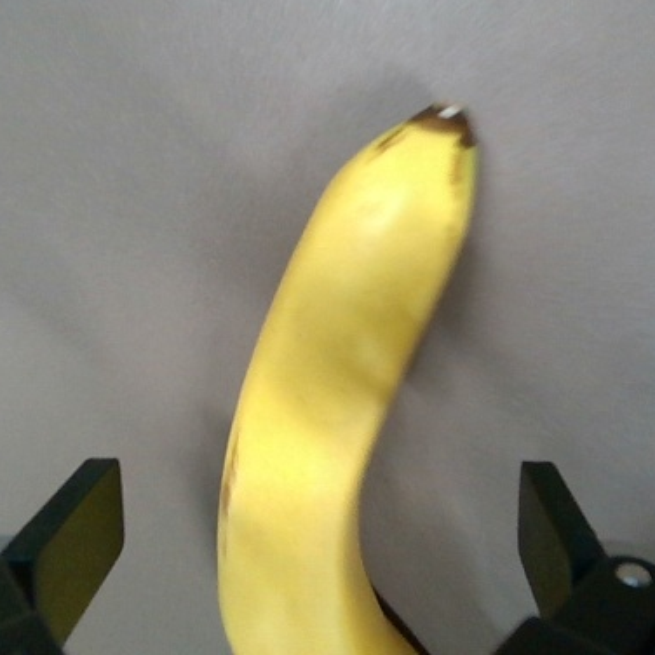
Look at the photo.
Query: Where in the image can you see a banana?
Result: (340, 342)
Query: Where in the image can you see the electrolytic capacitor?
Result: Electrolytic capacitor not visible
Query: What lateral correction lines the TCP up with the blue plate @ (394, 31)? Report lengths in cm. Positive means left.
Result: No blue plate in this image
